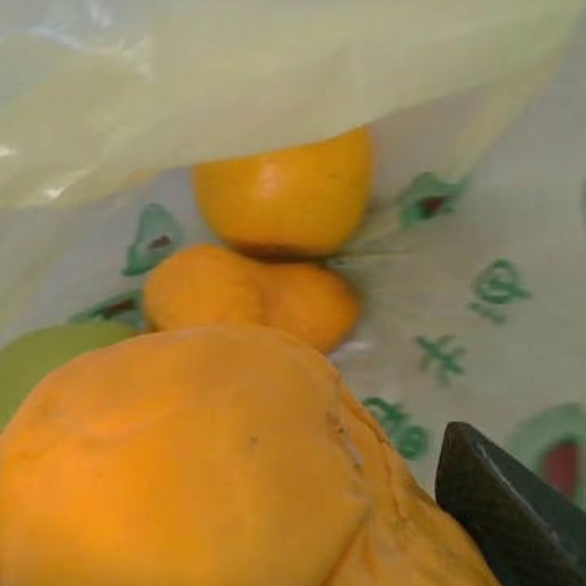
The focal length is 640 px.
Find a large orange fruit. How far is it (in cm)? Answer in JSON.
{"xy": [292, 201], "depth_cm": 23.9}
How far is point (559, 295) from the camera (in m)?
0.229
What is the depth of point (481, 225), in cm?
26.1
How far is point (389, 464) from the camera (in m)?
0.076
